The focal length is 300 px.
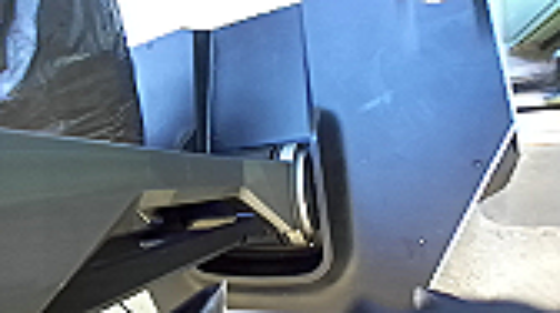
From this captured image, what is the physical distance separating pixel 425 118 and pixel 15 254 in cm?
39.2

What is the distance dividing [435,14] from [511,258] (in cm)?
50.5

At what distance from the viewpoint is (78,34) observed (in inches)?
10.56

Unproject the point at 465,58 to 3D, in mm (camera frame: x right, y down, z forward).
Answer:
(227, -120, 366)

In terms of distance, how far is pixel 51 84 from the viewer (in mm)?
257

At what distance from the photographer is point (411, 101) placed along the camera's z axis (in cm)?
38.1

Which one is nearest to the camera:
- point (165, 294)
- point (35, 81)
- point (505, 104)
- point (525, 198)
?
point (35, 81)

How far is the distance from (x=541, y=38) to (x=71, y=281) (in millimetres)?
739

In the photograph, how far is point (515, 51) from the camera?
57.7 cm

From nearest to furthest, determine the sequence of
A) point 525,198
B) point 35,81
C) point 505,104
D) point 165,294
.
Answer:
point 35,81 → point 505,104 → point 165,294 → point 525,198

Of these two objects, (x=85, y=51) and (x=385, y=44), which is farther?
(x=385, y=44)

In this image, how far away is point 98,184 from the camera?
0.147 meters

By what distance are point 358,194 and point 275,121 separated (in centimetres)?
17.7

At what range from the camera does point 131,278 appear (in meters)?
0.163

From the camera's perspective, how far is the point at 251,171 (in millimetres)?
270

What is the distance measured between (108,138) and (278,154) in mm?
179

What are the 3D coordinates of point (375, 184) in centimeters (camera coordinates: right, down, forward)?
(12.0, 3.6, 37.6)

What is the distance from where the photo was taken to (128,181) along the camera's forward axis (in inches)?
6.26

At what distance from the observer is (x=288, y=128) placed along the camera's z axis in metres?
0.462

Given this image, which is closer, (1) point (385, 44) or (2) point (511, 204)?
(1) point (385, 44)

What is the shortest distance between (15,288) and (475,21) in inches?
18.67

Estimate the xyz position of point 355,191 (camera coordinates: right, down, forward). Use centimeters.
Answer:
(9.5, 4.4, 37.9)
